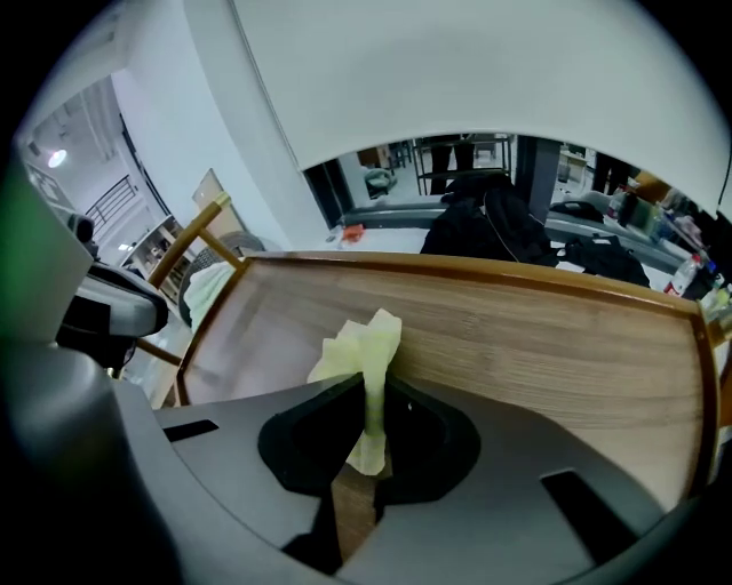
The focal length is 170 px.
Prompt: Can you tell how far the spot at pixel <501, 369> is from the camera?
Response: Around 8.1 cm

Prompt: I want to know how far the spot at pixel <333, 304> is from the camera.
Response: Around 15.8 cm

Prompt: In this image, is the spot at pixel <434, 297> over 8 cm away from the camera? True or false?
Response: True

Prompt: Where along the depth axis is the spot at pixel <344, 370>, counting from the camera?
Response: Around 12.2 cm

Prompt: Looking at this photo, what's the depth of the spot at pixel <319, 296>?
Response: Around 17.1 cm

Prompt: Which one is more distant from the lens: the spot at pixel <257, 288> or the spot at pixel <260, 216>?
Response: The spot at pixel <260, 216>

Prompt: How much is the distance from the spot at pixel <344, 370> to the spot at pixel <257, 288>?
Response: Around 20.2 cm

